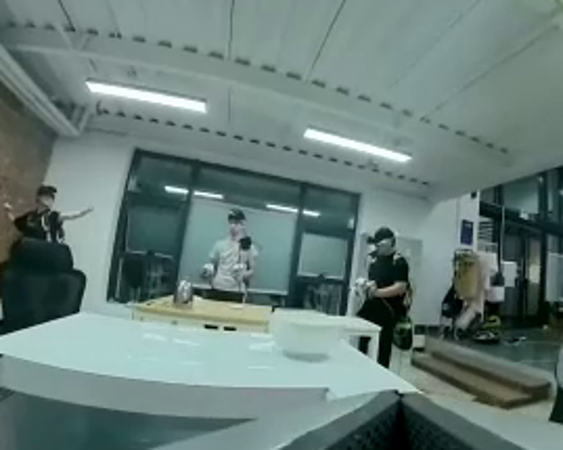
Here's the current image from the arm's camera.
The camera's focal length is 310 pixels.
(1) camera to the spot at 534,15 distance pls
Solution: About 1.38 meters
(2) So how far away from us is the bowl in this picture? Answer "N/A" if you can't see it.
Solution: About 0.39 meters
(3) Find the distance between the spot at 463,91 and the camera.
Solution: About 2.39 meters
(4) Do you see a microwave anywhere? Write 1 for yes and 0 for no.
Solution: 0
